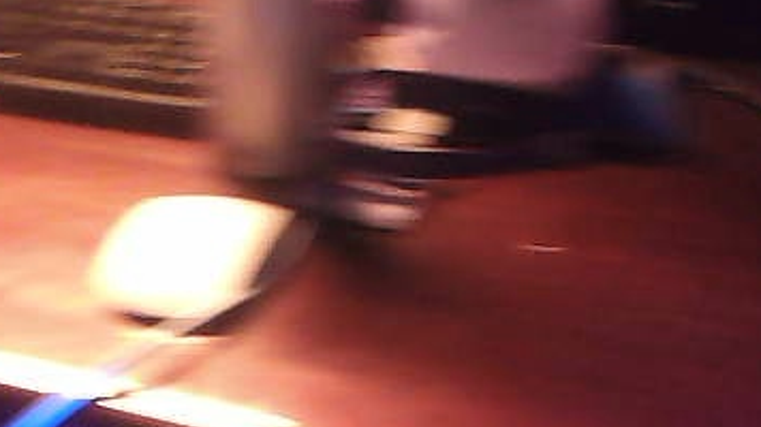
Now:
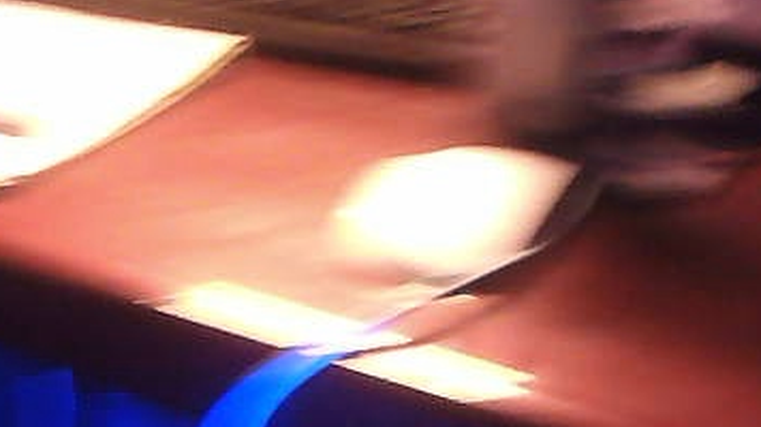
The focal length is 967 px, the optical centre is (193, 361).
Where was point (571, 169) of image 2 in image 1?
[288, 213]
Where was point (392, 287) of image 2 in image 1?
[130, 332]
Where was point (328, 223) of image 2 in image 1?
[70, 273]
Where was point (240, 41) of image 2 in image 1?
out of view
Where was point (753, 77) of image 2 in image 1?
[445, 120]
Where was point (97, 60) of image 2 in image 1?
out of view
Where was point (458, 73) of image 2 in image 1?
[189, 124]
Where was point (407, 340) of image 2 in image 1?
[143, 384]
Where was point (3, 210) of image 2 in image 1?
out of view
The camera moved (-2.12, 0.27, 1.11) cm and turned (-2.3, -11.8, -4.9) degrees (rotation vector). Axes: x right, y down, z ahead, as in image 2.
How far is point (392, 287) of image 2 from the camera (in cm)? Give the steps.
In image 1: (130, 332)
Lens distortion: small
Without the rotation = (130, 332) rotated by (2.3, 11.8, 4.9) degrees = (334, 296)
Shift in x = 334 − 392 = -58 px
Pixels from centre = 334 − 193 = 141 px
Depth = (focal length × move right − pixels from centre × move ahead) ÷ shift = (967 × (-2.12) − 141 × 1.11) ÷ (-58) = (-2050.04 − 156.51) ÷ (-58) = -2206.55 ÷ (-58) = 38.0 cm
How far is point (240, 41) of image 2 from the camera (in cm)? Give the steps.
In image 1: out of view, so can't triangulate
Estimated depth ≈ 60.1 cm
